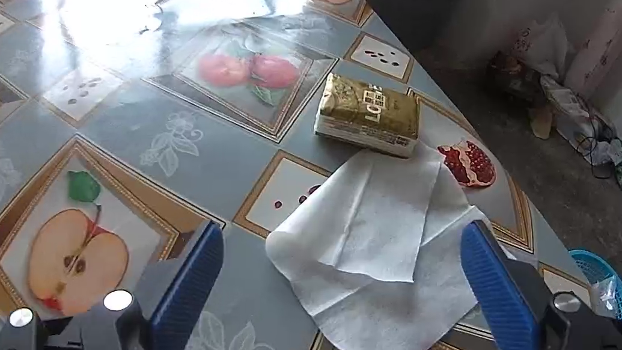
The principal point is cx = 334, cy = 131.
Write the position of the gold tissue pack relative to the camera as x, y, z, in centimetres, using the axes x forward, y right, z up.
(26.6, 2.3, 1.4)
